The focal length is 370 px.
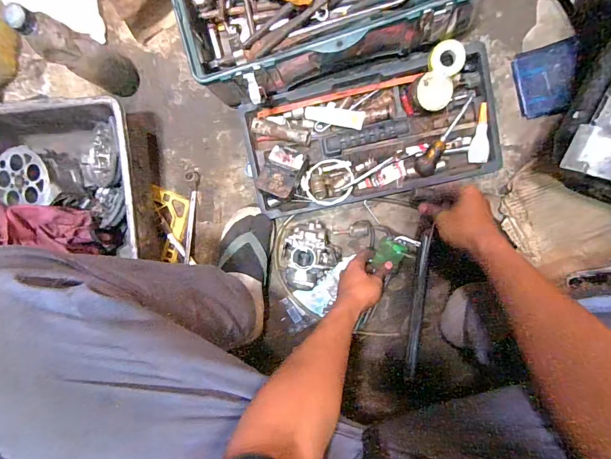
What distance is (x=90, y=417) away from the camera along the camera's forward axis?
30.5cm

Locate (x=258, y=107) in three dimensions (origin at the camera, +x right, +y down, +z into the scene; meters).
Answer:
(-0.085, -0.220, 0.694)

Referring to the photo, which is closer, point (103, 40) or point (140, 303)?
point (140, 303)

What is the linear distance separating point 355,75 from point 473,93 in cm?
20.3

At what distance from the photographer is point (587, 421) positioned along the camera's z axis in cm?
28.0

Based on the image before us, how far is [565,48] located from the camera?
64.5cm

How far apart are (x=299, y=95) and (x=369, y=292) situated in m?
0.370

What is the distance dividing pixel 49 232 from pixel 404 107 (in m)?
0.647

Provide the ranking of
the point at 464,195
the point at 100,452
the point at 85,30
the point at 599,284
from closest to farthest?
1. the point at 100,452
2. the point at 464,195
3. the point at 599,284
4. the point at 85,30

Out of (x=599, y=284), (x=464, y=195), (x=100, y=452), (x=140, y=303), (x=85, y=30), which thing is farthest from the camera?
(x=85, y=30)

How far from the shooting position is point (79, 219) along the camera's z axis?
2.211ft

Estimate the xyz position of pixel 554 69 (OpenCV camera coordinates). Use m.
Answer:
(0.425, -0.270, 0.647)

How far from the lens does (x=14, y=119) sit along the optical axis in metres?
0.689

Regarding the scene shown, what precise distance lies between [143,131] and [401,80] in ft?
1.624

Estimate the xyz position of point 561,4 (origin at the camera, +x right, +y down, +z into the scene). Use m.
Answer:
(0.428, -0.372, 0.642)

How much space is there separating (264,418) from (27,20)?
0.598m

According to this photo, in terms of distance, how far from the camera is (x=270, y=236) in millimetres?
718

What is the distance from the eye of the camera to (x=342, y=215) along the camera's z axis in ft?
2.343

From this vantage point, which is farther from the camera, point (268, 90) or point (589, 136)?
point (268, 90)

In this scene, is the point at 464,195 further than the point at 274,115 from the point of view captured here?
No

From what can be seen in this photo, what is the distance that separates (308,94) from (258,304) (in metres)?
0.388

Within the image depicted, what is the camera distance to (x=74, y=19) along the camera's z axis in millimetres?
730

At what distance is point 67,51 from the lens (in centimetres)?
58.0
